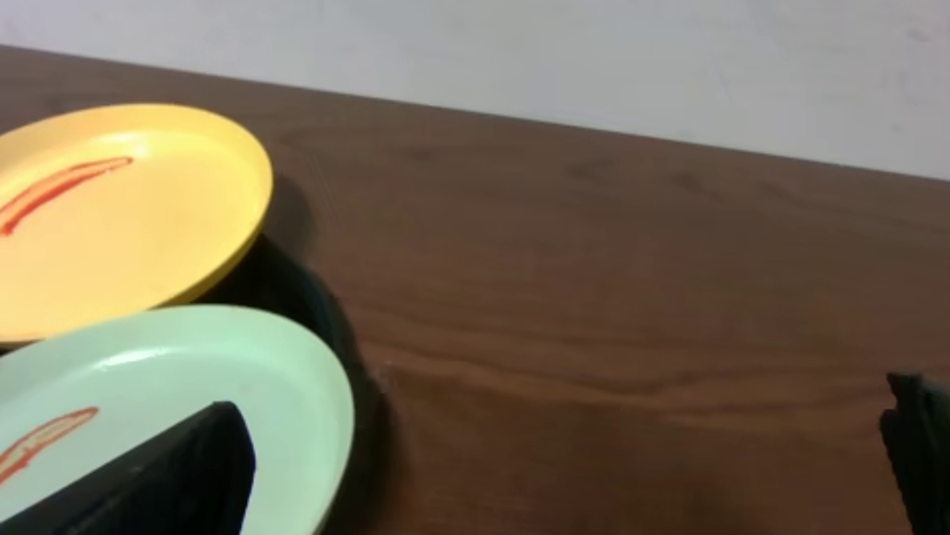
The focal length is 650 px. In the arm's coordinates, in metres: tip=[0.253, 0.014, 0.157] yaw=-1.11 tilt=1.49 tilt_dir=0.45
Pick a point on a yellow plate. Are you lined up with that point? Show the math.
Yellow plate: pixel (92, 216)
Going straight down, the gripper lands: below the image
Gap right in the image ~ -0.245 m
Gap up in the image ~ 0.247 m
Image right, in the arm's axes = (cos(yaw), sin(yaw)) = (cos(-1.11), sin(-1.11)) = (0.445, -0.896)
Image up, in the arm's axes = (-sin(yaw), cos(yaw)) = (0.896, 0.445)
Move = gap right * image right + gap up * image up = -0.245 * (0.445, -0.896) + 0.247 * (0.896, 0.445) = (0.112, 0.329) m
Goal = tip + move = (0.253, 0.014) + (0.112, 0.329) = (0.365, 0.343) m
Distance to move = sqrt(0.112**2 + 0.329**2) = 0.348 m
Lined up (within 0.02 m)? 0.348 >= 0.02, so no
